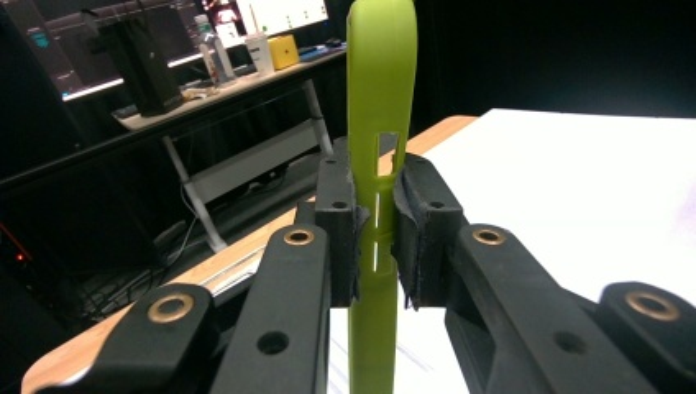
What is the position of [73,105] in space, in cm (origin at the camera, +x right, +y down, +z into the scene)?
(-98.4, -32.6, 126.8)

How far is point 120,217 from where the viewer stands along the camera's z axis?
54.47 inches

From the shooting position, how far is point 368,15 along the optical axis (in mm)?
83

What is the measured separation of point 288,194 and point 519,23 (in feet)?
4.554

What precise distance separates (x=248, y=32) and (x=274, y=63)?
38.7 centimetres

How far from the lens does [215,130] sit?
1806 millimetres

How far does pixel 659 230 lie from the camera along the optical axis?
1.071 ft

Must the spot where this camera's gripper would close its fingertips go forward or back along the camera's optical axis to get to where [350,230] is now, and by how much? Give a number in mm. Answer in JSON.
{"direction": "back", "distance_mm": 29}

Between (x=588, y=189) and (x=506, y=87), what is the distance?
92.8cm

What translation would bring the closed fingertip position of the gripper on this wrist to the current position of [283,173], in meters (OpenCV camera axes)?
(-0.408, -0.153, 2.127)

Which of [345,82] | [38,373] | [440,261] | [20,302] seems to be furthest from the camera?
[345,82]

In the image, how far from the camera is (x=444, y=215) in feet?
0.268

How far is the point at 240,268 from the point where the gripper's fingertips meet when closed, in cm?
37.8

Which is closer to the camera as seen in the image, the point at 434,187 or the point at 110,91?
the point at 434,187

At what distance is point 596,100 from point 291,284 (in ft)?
3.840

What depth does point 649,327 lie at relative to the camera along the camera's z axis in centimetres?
5.6

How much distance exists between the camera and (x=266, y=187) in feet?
7.123

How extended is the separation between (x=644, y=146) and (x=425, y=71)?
1146 millimetres

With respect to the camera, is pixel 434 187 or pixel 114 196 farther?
pixel 114 196

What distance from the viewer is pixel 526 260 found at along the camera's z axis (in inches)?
2.68

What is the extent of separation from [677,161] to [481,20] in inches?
37.77

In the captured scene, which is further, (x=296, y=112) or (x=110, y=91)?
(x=296, y=112)

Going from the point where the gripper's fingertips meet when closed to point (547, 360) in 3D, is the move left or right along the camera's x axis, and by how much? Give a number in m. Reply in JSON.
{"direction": "right", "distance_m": 0.017}

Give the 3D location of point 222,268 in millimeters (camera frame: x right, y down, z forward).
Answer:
(-163, 94, 465)

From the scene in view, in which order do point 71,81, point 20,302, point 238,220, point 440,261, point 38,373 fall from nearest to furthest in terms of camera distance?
point 440,261, point 38,373, point 20,302, point 71,81, point 238,220

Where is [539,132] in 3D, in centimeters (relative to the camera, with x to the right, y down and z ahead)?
(30.7, -10.2, 56.3)

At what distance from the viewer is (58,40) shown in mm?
1197
